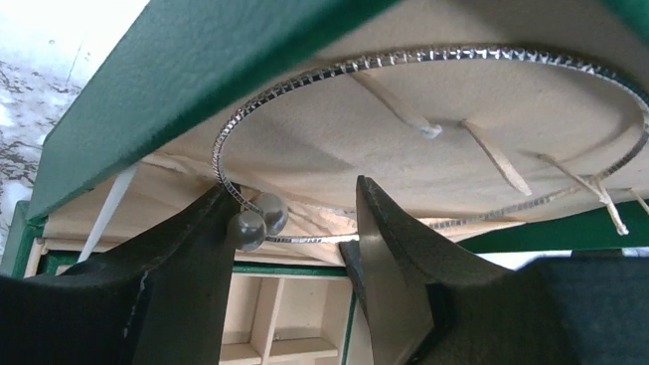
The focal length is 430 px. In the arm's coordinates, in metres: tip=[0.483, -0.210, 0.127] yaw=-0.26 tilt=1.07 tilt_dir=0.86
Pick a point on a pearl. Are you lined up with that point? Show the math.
Pearl: at (268, 201)
Going straight down, the gripper lands at: (292, 185)
Gap right in the picture ≈ -0.005 m
Gap up in the picture ≈ -0.005 m
Picture right, in the arm's axes = (cos(yaw), sin(yaw)) = (cos(-0.26), sin(-0.26)) = (0.966, -0.257)
Picture up, in the arm's axes = (-sin(yaw), cos(yaw)) = (0.257, 0.966)
Move = gap right * picture right + gap up * picture up = -0.005 * (0.966, -0.257) + (-0.005) * (0.257, 0.966) = (-0.006, -0.004) m
Target = tip + move = (0.483, -0.210) + (-0.006, -0.004) = (0.477, -0.214) m
Length of the move = sqrt((-0.006)^2 + (-0.004)^2) = 0.007 m
Lined up (within 0.02 m)? 0.007 < 0.02, so yes
